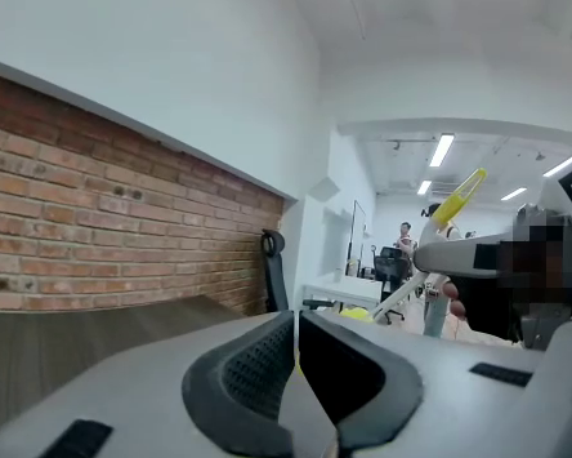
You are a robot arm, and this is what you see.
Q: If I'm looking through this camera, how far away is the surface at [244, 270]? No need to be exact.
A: 123 centimeters
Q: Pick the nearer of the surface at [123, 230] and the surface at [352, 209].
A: the surface at [123, 230]
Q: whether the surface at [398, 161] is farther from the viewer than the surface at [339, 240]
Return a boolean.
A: true
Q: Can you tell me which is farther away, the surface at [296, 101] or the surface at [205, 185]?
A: the surface at [296, 101]
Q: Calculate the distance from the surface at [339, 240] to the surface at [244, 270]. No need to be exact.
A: 169 centimeters
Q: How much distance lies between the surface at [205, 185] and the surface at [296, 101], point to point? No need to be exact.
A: 95 centimeters
